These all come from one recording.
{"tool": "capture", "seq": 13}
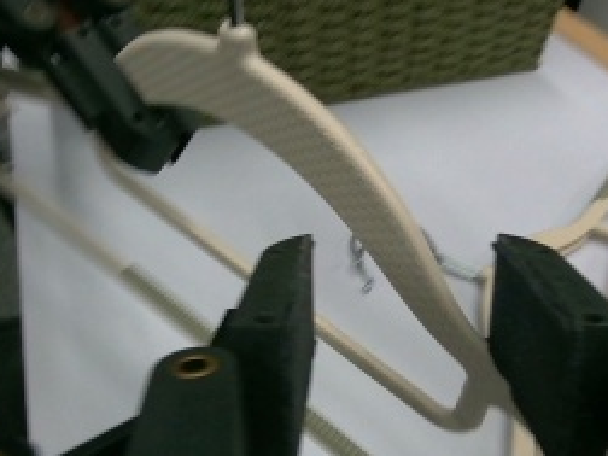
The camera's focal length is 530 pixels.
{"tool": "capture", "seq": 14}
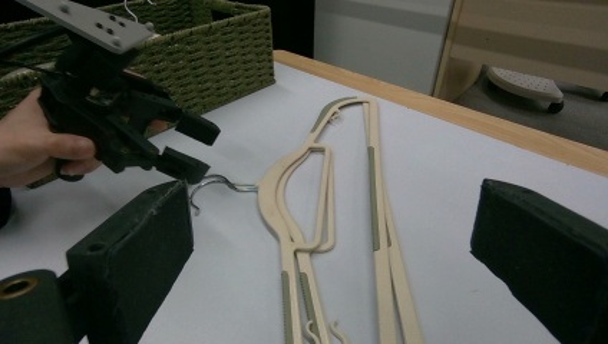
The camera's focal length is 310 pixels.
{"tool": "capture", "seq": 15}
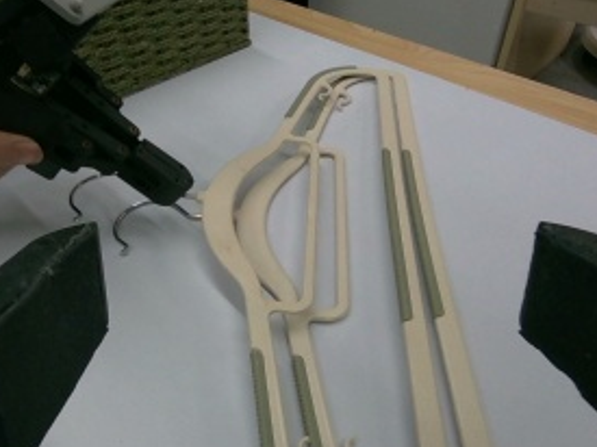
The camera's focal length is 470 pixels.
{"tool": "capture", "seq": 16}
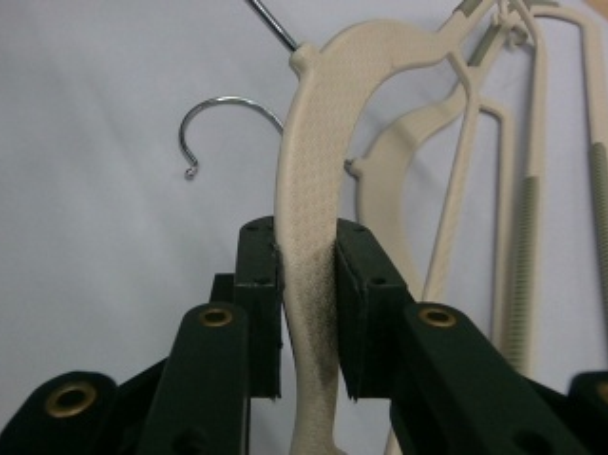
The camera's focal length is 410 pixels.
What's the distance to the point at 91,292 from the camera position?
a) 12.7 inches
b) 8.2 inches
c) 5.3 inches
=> c
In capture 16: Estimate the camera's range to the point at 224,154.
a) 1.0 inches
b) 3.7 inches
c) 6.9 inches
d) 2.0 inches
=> c
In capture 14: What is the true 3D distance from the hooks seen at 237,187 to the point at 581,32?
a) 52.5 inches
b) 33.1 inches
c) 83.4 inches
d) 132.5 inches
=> a
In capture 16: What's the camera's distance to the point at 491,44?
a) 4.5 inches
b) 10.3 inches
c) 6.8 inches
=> b
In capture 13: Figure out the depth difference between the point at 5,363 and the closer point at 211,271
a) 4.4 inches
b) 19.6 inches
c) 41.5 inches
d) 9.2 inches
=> a
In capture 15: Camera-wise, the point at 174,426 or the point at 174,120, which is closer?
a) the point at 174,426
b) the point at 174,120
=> a
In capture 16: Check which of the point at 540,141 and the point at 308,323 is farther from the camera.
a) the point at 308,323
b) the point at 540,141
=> b
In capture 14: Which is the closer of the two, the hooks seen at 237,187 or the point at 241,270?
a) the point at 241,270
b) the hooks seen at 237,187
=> a
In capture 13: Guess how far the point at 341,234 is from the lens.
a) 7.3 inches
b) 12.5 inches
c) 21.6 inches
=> b
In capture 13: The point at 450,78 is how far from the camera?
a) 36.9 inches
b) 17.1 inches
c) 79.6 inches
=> b
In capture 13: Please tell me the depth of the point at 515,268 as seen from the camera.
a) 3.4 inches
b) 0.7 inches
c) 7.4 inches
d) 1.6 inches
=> a
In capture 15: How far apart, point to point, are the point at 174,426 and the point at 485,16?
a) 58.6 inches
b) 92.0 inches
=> a
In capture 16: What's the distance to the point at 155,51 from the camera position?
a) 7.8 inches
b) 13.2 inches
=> a
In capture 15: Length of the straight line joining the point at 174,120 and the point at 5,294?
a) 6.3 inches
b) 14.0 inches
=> b
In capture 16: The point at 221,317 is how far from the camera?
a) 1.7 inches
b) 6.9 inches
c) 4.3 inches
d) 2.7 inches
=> d
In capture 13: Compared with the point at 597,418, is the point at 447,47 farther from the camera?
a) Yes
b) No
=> a
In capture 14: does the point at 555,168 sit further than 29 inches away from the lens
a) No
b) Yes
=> a
